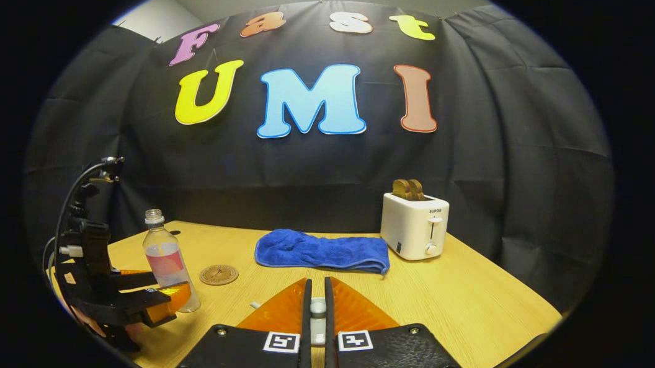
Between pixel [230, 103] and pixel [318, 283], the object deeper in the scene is pixel [230, 103].
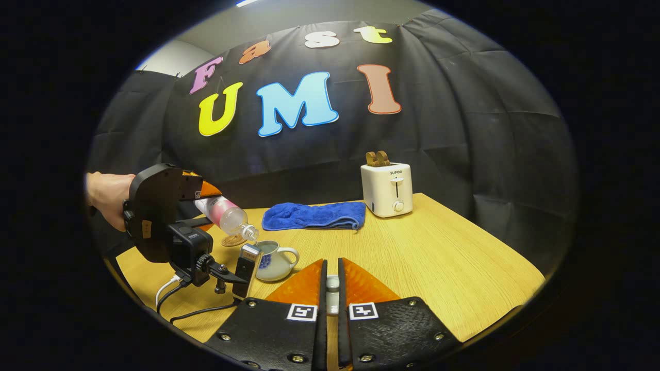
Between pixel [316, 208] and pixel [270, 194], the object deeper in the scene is pixel [270, 194].
